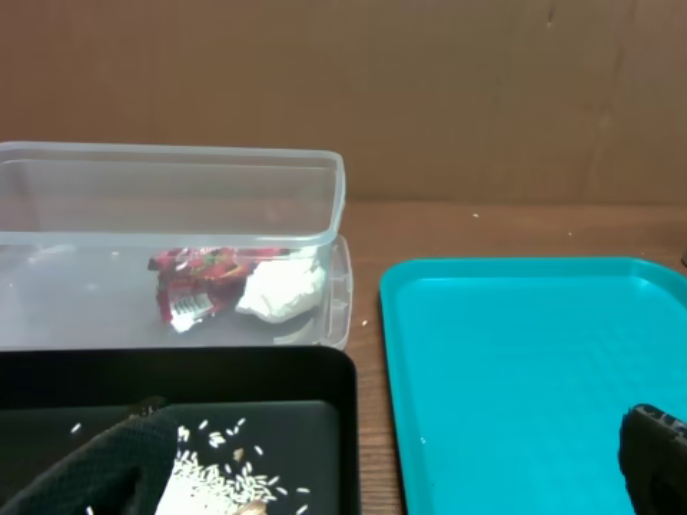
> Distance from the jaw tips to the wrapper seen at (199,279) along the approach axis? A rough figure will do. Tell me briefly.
21 cm.
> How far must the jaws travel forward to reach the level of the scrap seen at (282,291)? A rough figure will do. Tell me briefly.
Close to 23 cm.
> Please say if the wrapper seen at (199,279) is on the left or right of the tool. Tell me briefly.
Left.
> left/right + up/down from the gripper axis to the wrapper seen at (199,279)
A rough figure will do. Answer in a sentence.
Move the gripper 14 cm to the left and 8 cm down.
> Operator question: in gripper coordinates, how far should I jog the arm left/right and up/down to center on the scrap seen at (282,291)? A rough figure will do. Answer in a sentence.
The in-plane displacement from the gripper axis to the scrap seen at (282,291) amounts to 9 cm to the left and 10 cm down.
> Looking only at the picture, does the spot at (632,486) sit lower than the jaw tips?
Yes.
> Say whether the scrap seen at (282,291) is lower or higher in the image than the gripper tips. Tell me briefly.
In the image, the scrap seen at (282,291) appears higher than the gripper tips.
